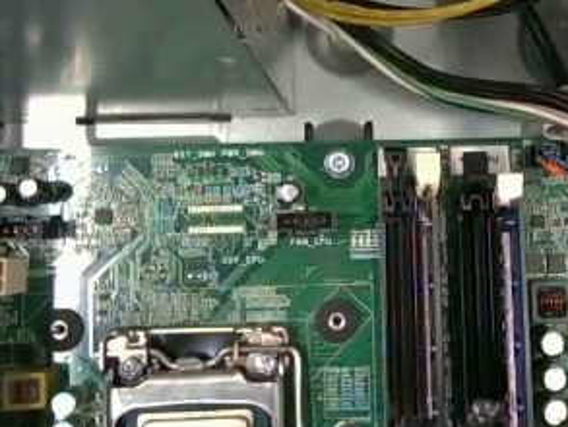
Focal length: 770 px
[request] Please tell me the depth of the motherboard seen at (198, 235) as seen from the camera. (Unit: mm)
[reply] 220 mm
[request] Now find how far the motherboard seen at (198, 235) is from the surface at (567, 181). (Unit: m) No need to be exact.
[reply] 0.10 m
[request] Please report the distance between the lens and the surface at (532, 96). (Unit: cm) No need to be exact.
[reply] 21 cm
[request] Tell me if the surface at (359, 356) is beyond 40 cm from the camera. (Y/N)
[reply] N
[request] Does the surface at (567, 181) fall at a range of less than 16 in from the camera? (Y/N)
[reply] Y
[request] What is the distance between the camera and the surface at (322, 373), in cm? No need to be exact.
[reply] 22 cm
